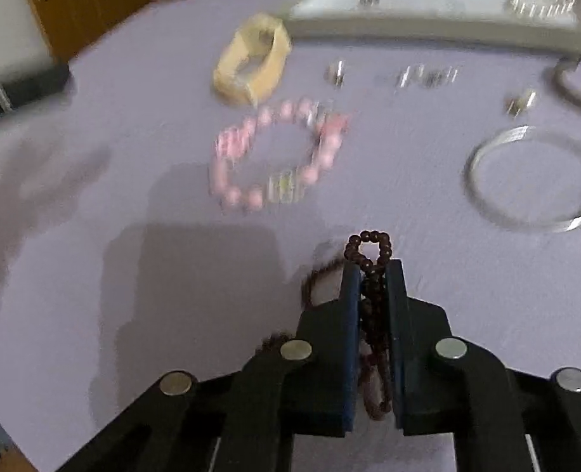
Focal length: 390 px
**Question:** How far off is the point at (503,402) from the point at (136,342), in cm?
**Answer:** 16.1 centimeters

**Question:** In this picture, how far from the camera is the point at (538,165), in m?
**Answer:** 0.168 meters

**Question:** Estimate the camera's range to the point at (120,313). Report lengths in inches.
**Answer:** 7.4 inches

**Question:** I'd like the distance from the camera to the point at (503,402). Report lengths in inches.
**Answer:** 2.4 inches

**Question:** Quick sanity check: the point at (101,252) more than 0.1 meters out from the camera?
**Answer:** Yes

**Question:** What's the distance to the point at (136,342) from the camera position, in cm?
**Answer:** 17.4 centimeters

